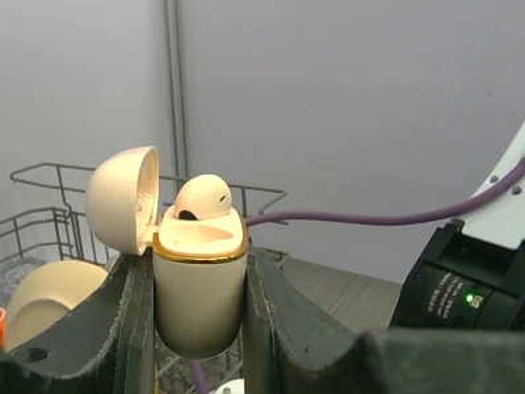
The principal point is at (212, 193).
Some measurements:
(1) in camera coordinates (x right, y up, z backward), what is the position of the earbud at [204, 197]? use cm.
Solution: [-0.2, -0.1, -13.1]
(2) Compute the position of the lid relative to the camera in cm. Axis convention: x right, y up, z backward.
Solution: [-2.1, 0.0, -12.2]
